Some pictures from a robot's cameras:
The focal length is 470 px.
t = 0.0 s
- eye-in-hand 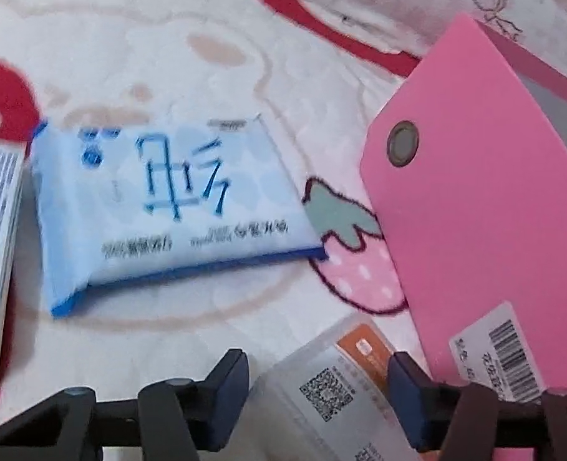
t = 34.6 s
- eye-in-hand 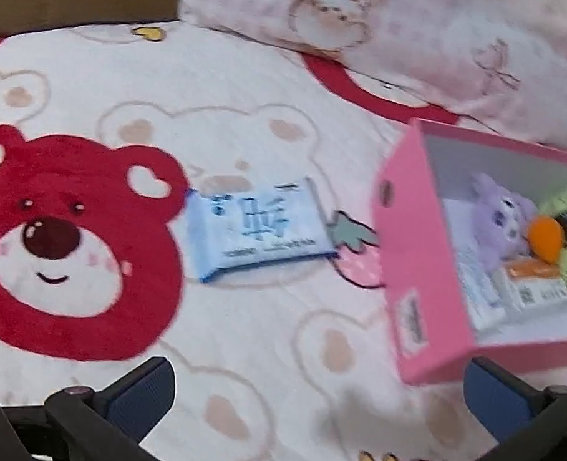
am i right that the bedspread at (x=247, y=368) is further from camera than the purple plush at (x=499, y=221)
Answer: no
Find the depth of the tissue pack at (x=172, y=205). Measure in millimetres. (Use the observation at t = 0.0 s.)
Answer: 179
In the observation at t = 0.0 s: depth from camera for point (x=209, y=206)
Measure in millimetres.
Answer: 189
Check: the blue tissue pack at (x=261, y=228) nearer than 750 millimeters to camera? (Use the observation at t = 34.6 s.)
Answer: yes
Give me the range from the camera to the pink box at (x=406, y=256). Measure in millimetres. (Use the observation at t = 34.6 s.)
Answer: 378
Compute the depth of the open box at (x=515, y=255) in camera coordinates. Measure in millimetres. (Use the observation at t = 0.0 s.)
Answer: 170
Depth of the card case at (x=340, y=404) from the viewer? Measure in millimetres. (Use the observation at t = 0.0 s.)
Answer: 146
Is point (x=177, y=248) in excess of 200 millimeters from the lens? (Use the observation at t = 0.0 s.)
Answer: no
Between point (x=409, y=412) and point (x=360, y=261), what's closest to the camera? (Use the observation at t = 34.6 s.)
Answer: point (x=409, y=412)
